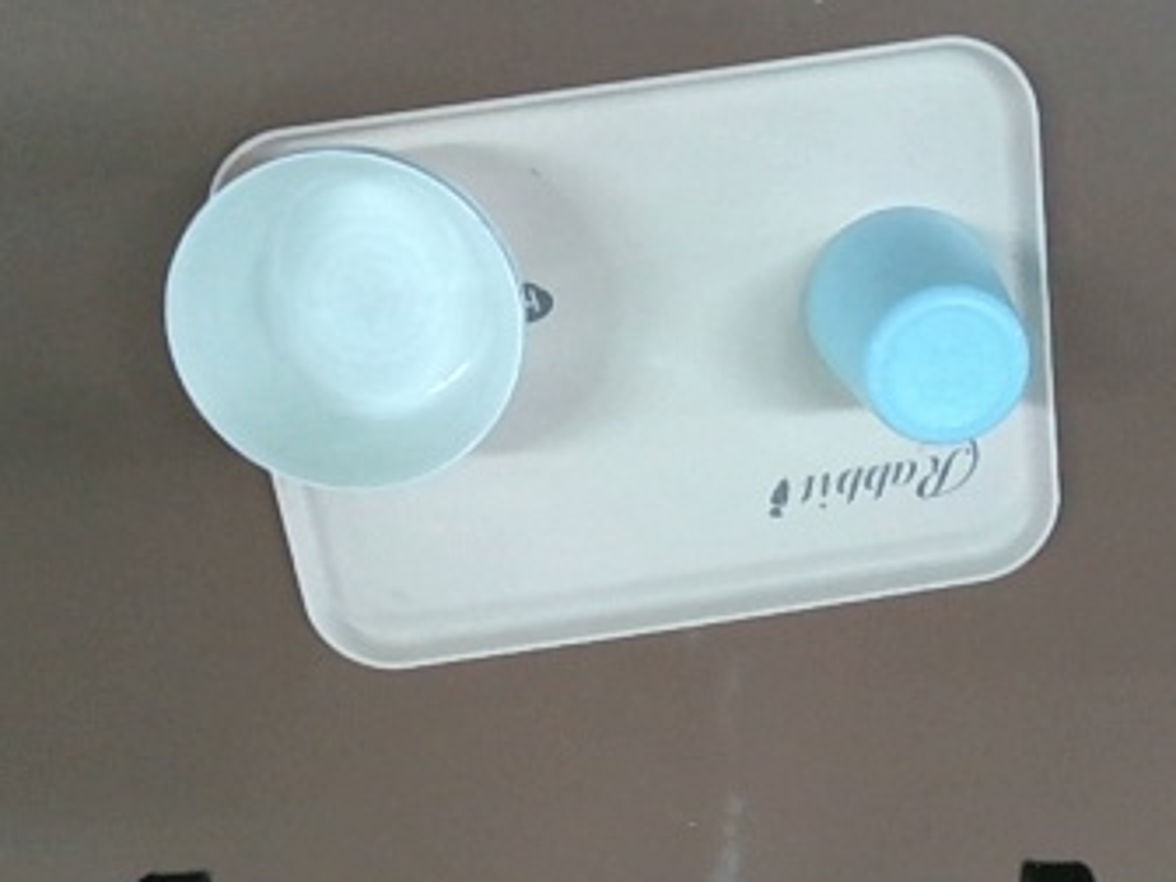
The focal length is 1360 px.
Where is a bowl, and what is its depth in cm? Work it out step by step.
Position in the image: (344, 320)
Edge pixels: (166, 318), (523, 318)
Apparent span = 523 - 166 = 357 px
Physical span ≈ 12.0 cm
Depth = focal length · physical span / apparent span = 1360 · 12.0 / 357 = 45.7 cm
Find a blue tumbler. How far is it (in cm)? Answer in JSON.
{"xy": [922, 327], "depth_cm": 44.4}
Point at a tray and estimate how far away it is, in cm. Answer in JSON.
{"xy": [631, 579], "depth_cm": 56.0}
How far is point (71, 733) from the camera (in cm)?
56.6
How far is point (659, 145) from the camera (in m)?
0.505
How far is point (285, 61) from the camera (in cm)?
48.8
